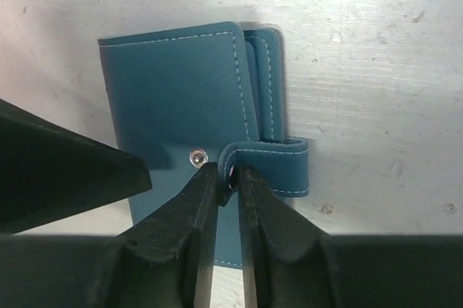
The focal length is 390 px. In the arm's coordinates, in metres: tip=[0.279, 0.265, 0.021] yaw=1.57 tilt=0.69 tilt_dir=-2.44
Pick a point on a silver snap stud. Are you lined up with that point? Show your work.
Silver snap stud: at (200, 152)
Going straight down, the gripper lands at: (228, 172)
Offset right in the picture ≈ -0.016 m
Offset up in the picture ≈ 0.003 m
Picture right, in the arm's axes = (cos(yaw), sin(yaw)) = (cos(1.57), sin(1.57)) = (0.001, 1.000)
Picture up, in the arm's axes = (-sin(yaw), cos(yaw)) = (-1.000, 0.001)
Move = offset right × picture right + offset up × picture up = -0.016 × (0.001, 1.000) + 0.003 × (-1.000, 0.001) = (-0.003, -0.016) m
Target = tip + move = (0.279, 0.265) + (-0.003, -0.016) = (0.276, 0.249) m
Distance to move = √((-0.003)² + (-0.016)²) = 0.016 m
Lined up (within 0.02 m)? 0.016 < 0.02, so yes
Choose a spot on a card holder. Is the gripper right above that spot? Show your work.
Card holder: at (195, 87)
Going straight down, the gripper lands at: (228, 172)
Offset right in the picture ≈ -0.017 m
Offset up in the picture ≈ 0.031 m
Picture right, in the arm's axes = (cos(yaw), sin(yaw)) = (cos(1.57), sin(1.57)) = (0.001, 1.000)
Picture up, in the arm's axes = (-sin(yaw), cos(yaw)) = (-1.000, 0.001)
Move = offset right × picture right + offset up × picture up = -0.017 × (0.001, 1.000) + 0.031 × (-1.000, 0.001) = (-0.031, -0.017) m
Target = tip + move = (0.279, 0.265) + (-0.031, -0.017) = (0.248, 0.248) m
Distance to move = √((-0.031)² + (-0.017)²) = 0.035 m
Lined up (within 0.02 m)? 0.035 ≥ 0.02, so no
